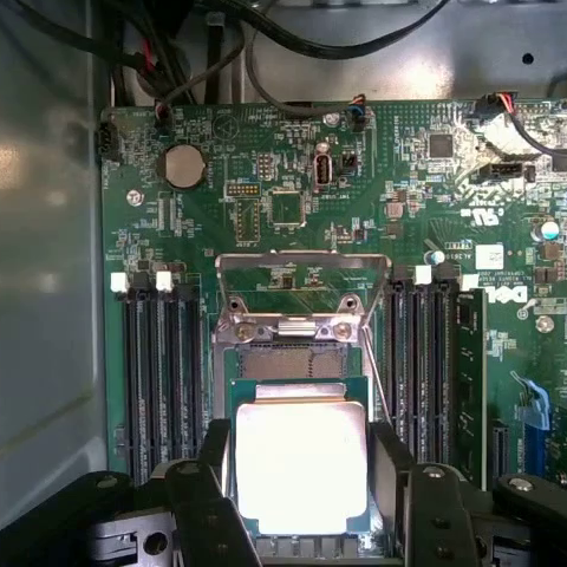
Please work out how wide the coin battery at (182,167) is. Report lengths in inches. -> Around 0.9 in across.
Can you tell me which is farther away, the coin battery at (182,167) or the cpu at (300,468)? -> The coin battery is farther.
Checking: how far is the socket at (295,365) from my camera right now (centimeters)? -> Approximately 22.2 cm.
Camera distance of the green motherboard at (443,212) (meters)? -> About 0.221 m from the camera.
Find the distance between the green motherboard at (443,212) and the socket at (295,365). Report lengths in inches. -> approx 4.0 in
